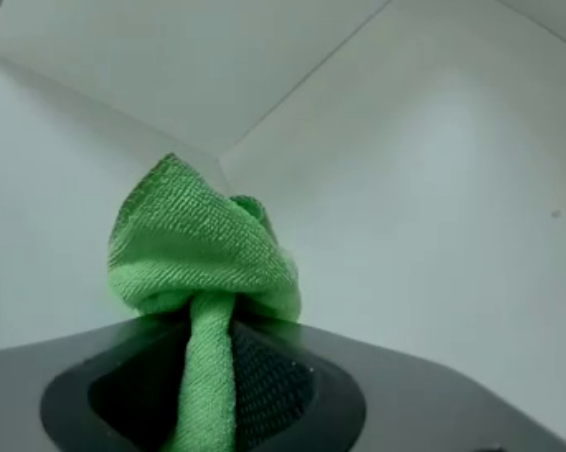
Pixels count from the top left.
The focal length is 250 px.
Would you say the green microfibre cloth near [197, 254] lies more than 200mm from where the camera is?
no
How far does the camera sit from the point at [335, 258]? No need to be exact.
Estimated at 192mm.
Need to know how much deeper the point at [413, 58] is than the point at [2, 124]. No need to be exact.
My estimate is 106mm.
how far is it the green microfibre cloth near [197, 254] to the point at [23, 282]
No need to be exact.
About 77mm apart.
What depth would a depth sensor at the camera report for the point at [215, 325]? No need to be exact.
100mm from the camera.
How far do you reckon the point at [311, 58] is from the point at [114, 132]? No need to be exact.
188mm
distance camera the point at [311, 58]
No need to be exact.
Maybe 208mm.
Tell me the distance between the camera and the point at [23, 282]. No need to be exact.
I'd estimate 68mm.
